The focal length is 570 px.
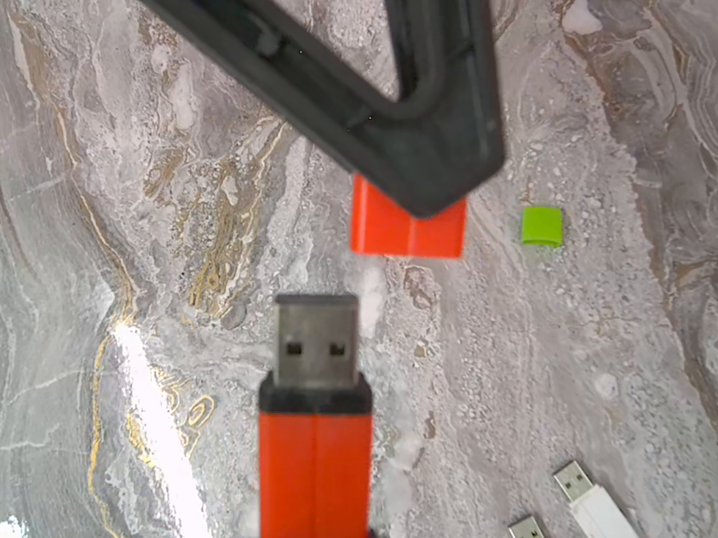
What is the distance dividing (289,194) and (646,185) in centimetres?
17.7

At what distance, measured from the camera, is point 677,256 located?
11.27 inches

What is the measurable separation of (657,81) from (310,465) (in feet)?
0.968

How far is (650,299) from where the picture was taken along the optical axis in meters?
0.284

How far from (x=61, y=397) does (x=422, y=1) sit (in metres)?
0.295

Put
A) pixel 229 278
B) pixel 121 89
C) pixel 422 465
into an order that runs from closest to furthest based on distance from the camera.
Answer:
pixel 422 465
pixel 229 278
pixel 121 89

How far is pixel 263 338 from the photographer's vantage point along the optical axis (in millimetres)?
293

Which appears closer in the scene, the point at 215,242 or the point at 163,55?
the point at 215,242

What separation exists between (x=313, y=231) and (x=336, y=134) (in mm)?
227

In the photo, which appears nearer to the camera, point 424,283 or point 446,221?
point 446,221

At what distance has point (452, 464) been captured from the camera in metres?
0.276

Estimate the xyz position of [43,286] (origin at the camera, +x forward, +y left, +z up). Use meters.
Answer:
(0.307, 0.178, -0.009)

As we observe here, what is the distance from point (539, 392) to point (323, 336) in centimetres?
22.3

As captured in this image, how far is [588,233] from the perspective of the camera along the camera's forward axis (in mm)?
291

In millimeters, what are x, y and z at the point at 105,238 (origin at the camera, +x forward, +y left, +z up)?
(310, 144, 16)

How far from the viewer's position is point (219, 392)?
0.951 ft

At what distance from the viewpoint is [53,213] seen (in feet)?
1.034

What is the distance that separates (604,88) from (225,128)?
7.90 inches

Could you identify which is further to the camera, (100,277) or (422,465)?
(100,277)

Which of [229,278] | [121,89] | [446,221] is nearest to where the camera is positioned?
[446,221]

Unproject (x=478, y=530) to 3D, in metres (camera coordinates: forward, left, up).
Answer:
(0.270, -0.053, -0.111)

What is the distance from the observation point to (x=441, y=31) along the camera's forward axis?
7.5cm

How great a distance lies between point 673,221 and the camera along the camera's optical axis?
11.38 inches
